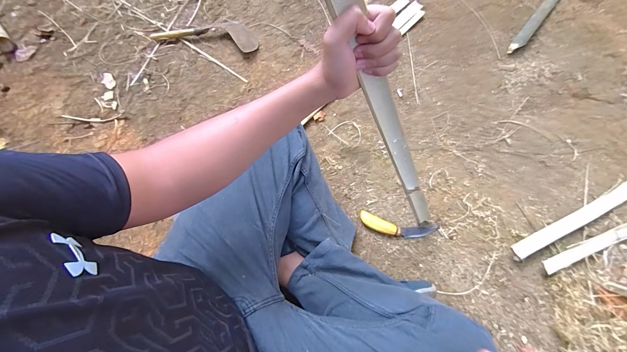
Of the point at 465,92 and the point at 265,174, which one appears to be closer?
the point at 265,174

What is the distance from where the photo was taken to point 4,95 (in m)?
0.983

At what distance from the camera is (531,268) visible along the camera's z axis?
69.7 centimetres

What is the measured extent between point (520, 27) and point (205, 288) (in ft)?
4.114

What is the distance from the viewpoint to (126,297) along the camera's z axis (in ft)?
0.784

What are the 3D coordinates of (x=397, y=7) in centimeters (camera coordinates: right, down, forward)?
(31.6, -63.5, 103.7)

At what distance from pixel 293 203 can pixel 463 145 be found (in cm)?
57.0

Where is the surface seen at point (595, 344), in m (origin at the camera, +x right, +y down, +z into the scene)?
(0.623, 0.372, 0.610)

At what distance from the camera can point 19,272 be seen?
186mm

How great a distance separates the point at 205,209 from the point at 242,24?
83.3cm

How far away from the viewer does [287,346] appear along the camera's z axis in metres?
0.451

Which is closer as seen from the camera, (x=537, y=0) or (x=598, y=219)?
(x=598, y=219)

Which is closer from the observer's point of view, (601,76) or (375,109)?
(375,109)

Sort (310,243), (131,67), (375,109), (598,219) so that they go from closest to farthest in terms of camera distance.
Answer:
(375,109)
(310,243)
(598,219)
(131,67)

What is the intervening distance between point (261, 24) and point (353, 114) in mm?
511

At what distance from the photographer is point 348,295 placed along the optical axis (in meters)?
0.540

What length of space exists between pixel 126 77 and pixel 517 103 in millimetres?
1310

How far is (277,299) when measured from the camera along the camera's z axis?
0.506 m

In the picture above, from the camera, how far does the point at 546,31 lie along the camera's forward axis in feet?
3.157

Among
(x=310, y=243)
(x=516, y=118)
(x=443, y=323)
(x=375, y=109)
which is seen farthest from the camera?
(x=516, y=118)

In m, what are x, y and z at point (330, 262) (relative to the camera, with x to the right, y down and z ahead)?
(0.037, 0.185, 0.591)

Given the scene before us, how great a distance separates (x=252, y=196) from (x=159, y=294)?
271mm

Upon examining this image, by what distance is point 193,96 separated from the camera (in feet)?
3.112
